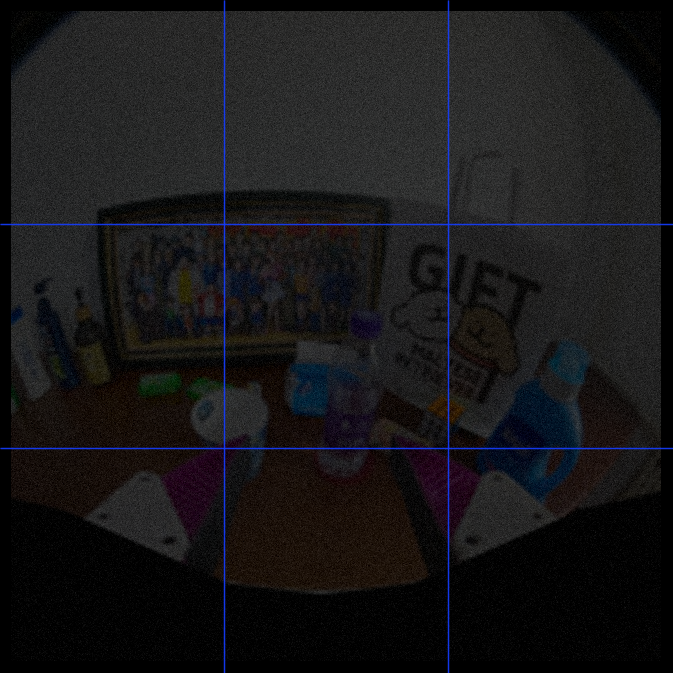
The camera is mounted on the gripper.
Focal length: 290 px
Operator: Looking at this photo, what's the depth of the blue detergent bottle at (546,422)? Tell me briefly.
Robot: 27.0 centimetres.
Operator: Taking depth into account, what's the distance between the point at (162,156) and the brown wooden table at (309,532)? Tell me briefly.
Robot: Estimated: 68.8 centimetres.
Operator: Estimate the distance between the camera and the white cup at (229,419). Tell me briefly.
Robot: It's about 35.3 centimetres away.
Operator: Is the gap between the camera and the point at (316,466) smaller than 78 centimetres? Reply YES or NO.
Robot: YES
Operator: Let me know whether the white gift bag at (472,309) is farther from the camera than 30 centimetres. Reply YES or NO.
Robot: YES
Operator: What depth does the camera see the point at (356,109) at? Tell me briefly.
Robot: 47.1 centimetres.
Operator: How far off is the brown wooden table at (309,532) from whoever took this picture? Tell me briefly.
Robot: Depth: 29.4 centimetres.
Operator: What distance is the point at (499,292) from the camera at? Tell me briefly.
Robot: It's about 36.6 centimetres away.
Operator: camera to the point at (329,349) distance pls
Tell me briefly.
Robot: Close to 45.9 centimetres.
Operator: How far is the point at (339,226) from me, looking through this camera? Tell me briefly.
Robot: It's roughly 55.9 centimetres from the lens.
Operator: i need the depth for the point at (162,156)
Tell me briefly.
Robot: 41.8 centimetres from the camera.
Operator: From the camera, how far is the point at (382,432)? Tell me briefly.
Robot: Approximately 42.9 centimetres.
